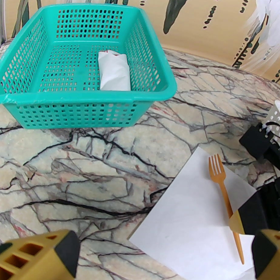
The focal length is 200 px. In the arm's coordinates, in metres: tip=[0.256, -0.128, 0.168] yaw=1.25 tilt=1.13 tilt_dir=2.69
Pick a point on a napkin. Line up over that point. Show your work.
Napkin: at (187, 226)
Spot straight below the gripper: (121, 257)
Gap right in the image ≈ 0.088 m
Gap up in the image ≈ 0.047 m
Image right, in the arm's axes = (cos(yaw), sin(yaw)) = (cos(1.25), sin(1.25)) = (0.315, 0.949)
Image up, in the arm's axes = (-sin(yaw), cos(yaw)) = (-0.949, 0.315)
Move = gap right × image right + gap up × image up = 0.088 × (0.315, 0.949) + 0.047 × (-0.949, 0.315) = (-0.017, 0.098) m
New position = tip + move = (0.256, -0.128) + (-0.017, 0.098) = (0.239, -0.030) m
Distance to move = √((-0.017)² + 0.098²) = 0.099 m
Lined up to begin with (within 0.02 m)? 0.099 ≥ 0.02, so no
